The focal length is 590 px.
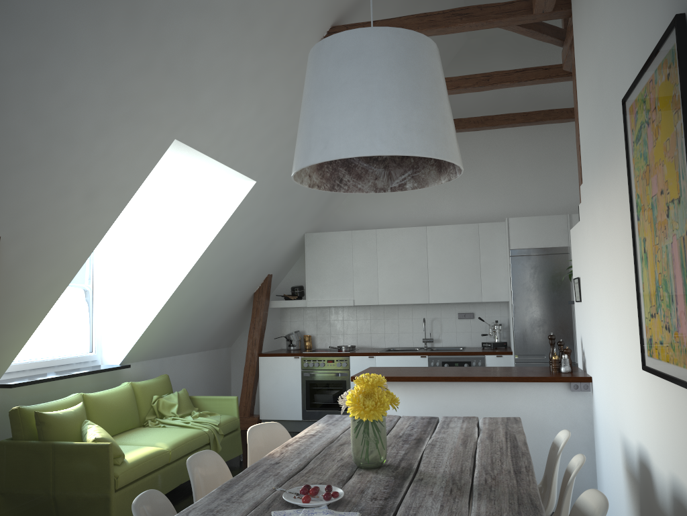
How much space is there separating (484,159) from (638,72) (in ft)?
16.2

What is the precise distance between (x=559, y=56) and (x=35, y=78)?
622 cm

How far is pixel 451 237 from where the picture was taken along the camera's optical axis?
22.7ft

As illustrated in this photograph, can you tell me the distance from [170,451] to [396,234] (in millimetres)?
3688

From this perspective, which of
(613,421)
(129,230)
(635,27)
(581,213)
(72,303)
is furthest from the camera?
(72,303)

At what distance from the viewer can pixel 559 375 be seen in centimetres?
417

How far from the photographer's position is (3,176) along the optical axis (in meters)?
3.05

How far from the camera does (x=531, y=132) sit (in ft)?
23.8

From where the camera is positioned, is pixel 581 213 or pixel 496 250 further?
pixel 496 250

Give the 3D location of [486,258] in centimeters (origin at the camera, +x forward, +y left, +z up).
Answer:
(681, -164, 0)

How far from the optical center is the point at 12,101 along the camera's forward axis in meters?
2.80

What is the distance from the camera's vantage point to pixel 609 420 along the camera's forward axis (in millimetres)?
3476

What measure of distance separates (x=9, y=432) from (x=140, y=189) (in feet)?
7.71

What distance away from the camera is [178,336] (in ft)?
20.6

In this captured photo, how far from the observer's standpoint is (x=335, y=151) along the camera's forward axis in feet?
7.01

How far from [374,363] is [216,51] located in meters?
4.06

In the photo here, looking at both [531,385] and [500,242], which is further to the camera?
[500,242]

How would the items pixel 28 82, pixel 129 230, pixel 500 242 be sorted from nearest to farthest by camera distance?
pixel 28 82, pixel 129 230, pixel 500 242

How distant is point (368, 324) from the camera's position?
7.54 m

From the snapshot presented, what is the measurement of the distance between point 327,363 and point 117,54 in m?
4.50

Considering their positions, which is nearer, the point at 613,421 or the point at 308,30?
the point at 613,421

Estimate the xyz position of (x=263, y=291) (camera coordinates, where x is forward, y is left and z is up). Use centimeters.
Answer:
(727, 98, -41)

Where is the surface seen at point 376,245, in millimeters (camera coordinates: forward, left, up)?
(7133, -390, 149)
